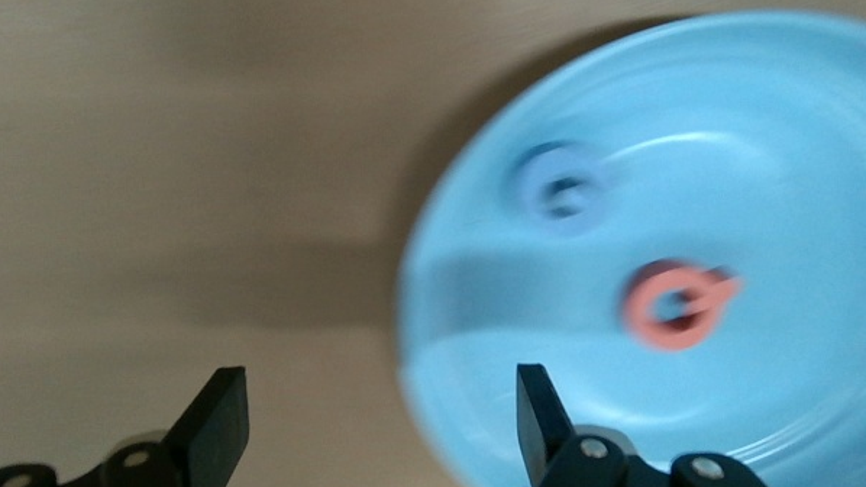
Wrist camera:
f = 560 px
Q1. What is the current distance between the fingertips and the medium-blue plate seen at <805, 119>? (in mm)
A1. approx. 155mm

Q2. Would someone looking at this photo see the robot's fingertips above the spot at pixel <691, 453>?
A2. yes

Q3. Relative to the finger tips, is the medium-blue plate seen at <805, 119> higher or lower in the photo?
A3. higher

